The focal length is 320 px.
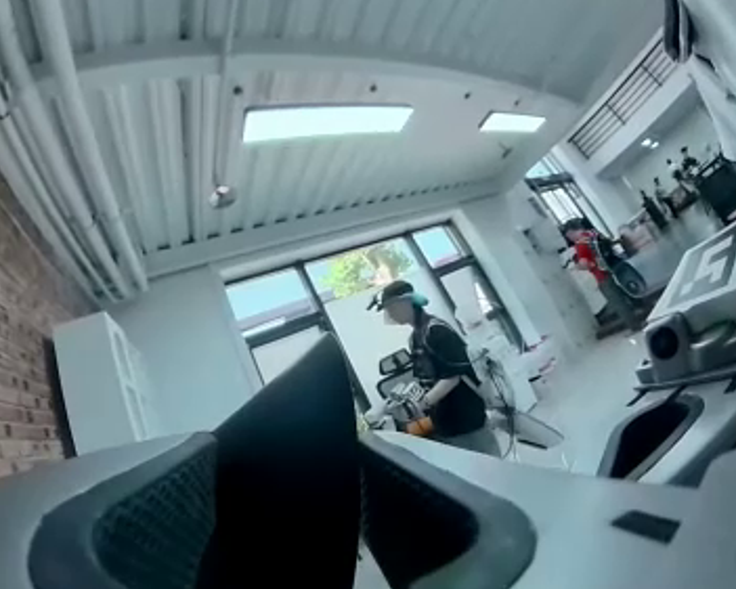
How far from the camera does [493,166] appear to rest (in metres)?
4.737

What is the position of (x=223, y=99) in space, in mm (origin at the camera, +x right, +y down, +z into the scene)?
(-765, -1118, 1480)

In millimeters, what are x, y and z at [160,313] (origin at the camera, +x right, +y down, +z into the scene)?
(-1737, 179, 2304)

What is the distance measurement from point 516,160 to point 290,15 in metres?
4.391

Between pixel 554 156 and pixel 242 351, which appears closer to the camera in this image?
pixel 242 351

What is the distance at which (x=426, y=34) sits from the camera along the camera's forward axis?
6.114ft

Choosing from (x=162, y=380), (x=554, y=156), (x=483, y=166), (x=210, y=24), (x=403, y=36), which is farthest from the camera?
(x=554, y=156)

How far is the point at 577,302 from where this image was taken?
432.5 centimetres

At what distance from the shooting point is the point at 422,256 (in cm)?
431.4

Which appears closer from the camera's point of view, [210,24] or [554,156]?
[210,24]

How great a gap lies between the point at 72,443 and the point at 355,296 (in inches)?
116.29

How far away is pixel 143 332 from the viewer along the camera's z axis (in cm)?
217.4

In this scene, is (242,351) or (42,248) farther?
(242,351)

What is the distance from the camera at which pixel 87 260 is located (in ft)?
4.964

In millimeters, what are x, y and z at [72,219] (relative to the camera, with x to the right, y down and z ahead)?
(-1617, -425, 1246)

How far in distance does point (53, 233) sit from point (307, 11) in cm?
188.7

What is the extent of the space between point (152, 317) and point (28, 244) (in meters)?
1.416

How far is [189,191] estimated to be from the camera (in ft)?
6.707

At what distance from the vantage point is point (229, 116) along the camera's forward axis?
166.3cm

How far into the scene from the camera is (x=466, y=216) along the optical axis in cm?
463.1

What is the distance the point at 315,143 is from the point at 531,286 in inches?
132.23

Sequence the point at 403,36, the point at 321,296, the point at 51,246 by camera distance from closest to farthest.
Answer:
1. the point at 51,246
2. the point at 403,36
3. the point at 321,296

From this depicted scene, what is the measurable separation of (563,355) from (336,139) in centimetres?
373.7
